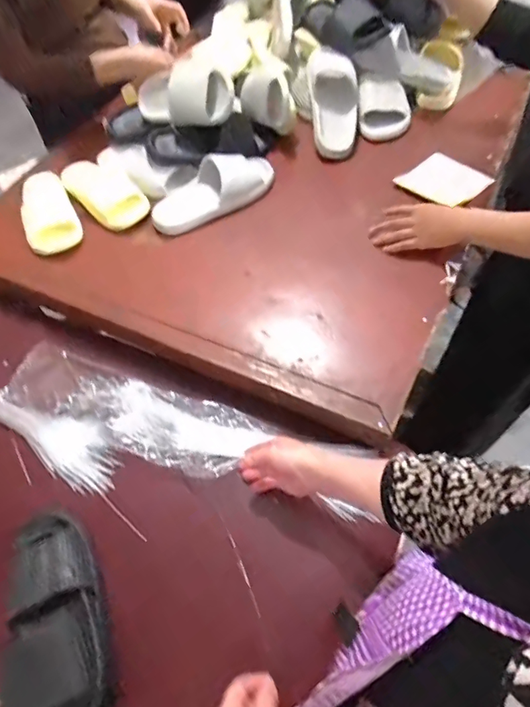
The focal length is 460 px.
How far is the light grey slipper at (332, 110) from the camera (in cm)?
97.6
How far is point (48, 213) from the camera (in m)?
0.926
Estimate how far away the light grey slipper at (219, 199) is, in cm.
92.2
